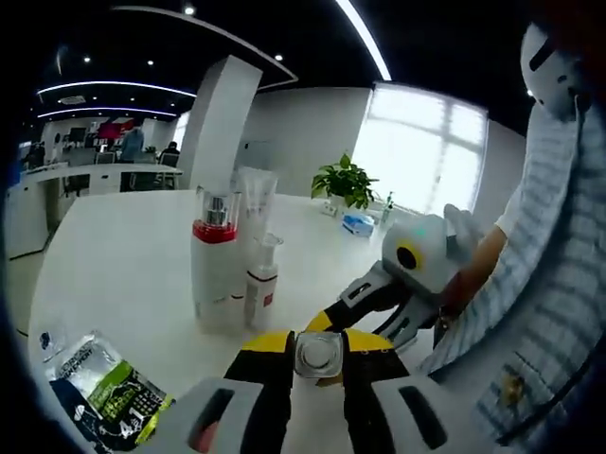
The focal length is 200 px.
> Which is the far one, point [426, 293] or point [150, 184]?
point [150, 184]
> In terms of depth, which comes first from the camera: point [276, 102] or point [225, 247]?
point [225, 247]
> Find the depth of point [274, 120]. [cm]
roughly 276.9 centimetres
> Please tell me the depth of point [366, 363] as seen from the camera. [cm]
roughly 7.1 centimetres
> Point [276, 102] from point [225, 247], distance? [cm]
roughly 344.2 centimetres
